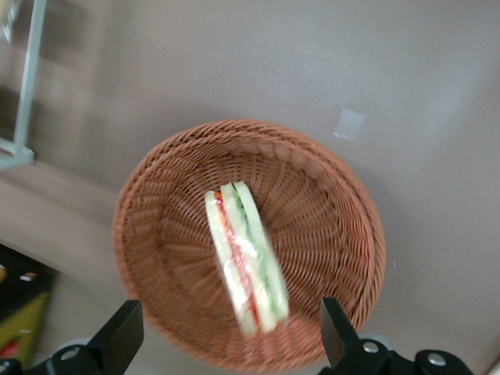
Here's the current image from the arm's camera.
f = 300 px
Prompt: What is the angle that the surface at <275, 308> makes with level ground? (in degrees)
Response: 29

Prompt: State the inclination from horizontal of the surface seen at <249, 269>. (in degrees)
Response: 26

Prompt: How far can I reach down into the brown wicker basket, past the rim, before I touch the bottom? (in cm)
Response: 5

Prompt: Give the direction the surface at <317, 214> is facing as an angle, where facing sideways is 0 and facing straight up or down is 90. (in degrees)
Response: 71

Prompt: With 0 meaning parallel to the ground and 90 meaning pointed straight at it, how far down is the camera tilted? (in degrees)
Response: 73

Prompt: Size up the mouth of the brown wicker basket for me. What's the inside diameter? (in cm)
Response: 27

